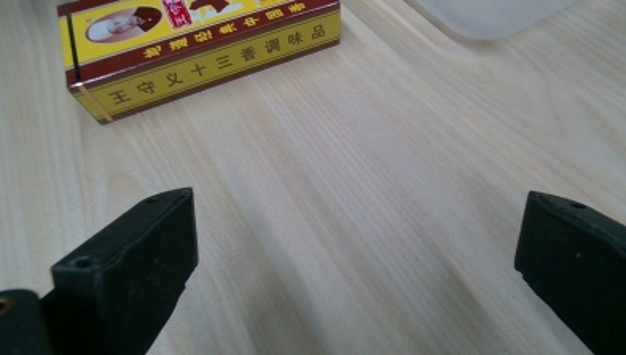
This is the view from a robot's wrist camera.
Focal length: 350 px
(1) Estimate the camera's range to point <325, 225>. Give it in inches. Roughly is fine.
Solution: 5 inches
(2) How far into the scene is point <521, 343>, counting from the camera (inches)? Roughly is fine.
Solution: 4 inches
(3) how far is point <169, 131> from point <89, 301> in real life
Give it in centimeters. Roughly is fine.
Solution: 12 centimeters
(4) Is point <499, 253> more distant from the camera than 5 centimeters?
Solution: Yes
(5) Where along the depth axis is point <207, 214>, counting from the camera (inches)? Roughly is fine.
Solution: 5 inches
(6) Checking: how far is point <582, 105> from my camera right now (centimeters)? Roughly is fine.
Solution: 15 centimeters
